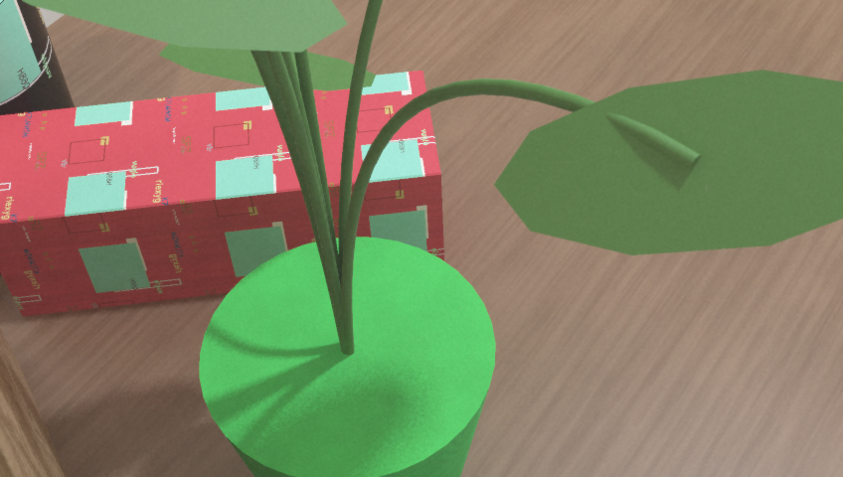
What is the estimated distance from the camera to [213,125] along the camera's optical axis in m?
0.593

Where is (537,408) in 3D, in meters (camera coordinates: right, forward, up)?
(0.056, 0.563, -0.082)

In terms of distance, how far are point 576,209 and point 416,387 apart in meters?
0.209

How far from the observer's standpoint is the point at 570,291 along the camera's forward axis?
1.994 ft

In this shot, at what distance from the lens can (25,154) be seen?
1.919 ft

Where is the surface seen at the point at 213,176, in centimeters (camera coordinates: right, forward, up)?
(-10.1, 57.0, 3.0)

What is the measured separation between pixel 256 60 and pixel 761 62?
17.99 inches

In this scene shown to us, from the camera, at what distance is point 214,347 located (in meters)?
0.464

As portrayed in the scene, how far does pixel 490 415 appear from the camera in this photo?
561mm

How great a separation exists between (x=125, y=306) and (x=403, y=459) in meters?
0.241

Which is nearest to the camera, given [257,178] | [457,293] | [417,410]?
[417,410]

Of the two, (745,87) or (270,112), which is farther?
(270,112)

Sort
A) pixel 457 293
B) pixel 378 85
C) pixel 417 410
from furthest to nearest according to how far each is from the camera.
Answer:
pixel 378 85
pixel 457 293
pixel 417 410

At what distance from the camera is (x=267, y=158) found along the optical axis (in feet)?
1.891

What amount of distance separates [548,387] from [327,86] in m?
0.213

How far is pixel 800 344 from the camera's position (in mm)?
581

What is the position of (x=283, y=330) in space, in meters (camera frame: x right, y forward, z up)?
(-0.055, 0.468, -0.037)

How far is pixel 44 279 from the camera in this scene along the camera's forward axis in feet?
1.937

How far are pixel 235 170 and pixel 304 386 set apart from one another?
158mm

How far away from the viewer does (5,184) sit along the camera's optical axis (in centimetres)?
57.2

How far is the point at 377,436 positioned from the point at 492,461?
12.4 cm

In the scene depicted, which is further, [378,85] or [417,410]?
[378,85]
